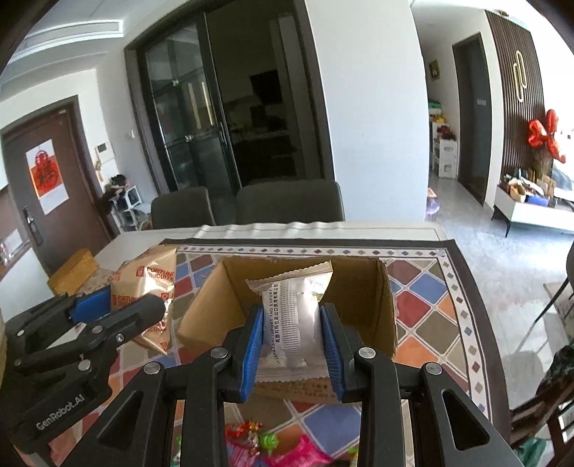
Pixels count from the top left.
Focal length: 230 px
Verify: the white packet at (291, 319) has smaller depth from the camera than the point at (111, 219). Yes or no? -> Yes.
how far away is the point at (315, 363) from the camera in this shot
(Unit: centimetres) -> 9.7 centimetres.
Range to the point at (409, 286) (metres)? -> 0.400 metres.
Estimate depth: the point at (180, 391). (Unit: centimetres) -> 5.8 centimetres.
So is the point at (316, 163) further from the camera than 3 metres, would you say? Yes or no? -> No.
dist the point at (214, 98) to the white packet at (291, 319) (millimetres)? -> 1687 millimetres.
